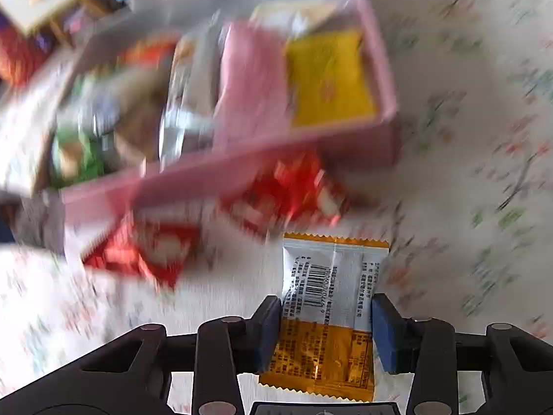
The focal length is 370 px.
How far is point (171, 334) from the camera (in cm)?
18.5
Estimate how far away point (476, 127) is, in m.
0.197
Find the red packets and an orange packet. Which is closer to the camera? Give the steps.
Red packets: at (276, 195), depth ≈ 17.1 cm
Orange packet: at (333, 299), depth ≈ 12.1 cm
Comparison: 12.1 < 17.1
Answer: orange packet
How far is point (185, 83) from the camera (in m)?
0.201
